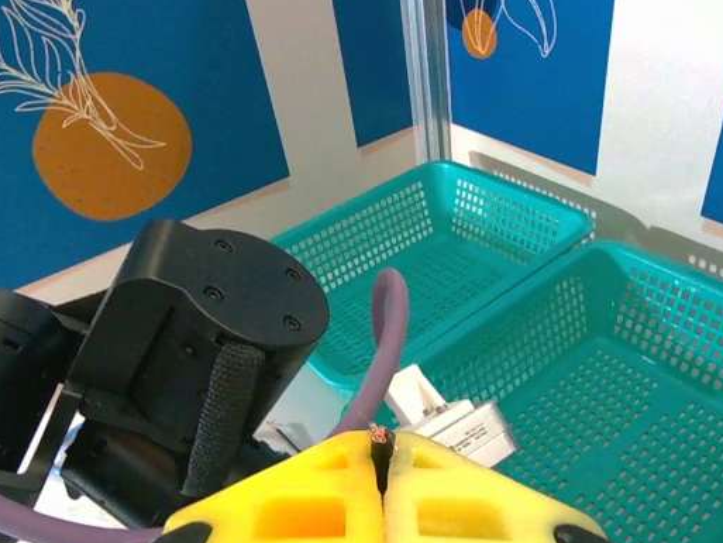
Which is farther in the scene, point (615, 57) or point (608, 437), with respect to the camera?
point (615, 57)

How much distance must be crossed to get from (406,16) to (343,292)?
374 millimetres

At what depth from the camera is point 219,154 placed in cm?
67.5

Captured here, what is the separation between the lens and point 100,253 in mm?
649

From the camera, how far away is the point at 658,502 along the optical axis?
1.446 feet

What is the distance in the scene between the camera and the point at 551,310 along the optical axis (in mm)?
546

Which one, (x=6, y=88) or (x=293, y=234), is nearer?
(x=6, y=88)

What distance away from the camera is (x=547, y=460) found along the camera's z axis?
487mm

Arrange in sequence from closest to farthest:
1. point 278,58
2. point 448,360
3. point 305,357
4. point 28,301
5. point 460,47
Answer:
point 305,357 < point 28,301 < point 448,360 < point 278,58 < point 460,47

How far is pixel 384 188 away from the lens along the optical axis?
72.2cm

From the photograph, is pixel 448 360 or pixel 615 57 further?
pixel 615 57

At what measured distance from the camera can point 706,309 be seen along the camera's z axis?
49.3 centimetres

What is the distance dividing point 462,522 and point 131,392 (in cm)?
14.5

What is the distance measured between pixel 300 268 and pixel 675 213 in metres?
0.496

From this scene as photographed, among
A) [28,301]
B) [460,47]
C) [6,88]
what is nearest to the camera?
[28,301]

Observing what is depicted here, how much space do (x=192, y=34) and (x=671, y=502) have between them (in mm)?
640

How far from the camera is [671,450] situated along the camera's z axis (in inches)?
18.65

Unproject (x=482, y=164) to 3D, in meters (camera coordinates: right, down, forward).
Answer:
(0.175, -0.154, 0.791)

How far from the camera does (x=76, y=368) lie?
0.178 metres

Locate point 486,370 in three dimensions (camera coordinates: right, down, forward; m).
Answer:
(0.117, 0.092, 0.516)

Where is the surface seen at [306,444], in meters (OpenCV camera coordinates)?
(-0.054, 0.170, 0.547)

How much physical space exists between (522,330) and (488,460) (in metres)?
0.314

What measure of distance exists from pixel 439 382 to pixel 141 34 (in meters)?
0.461
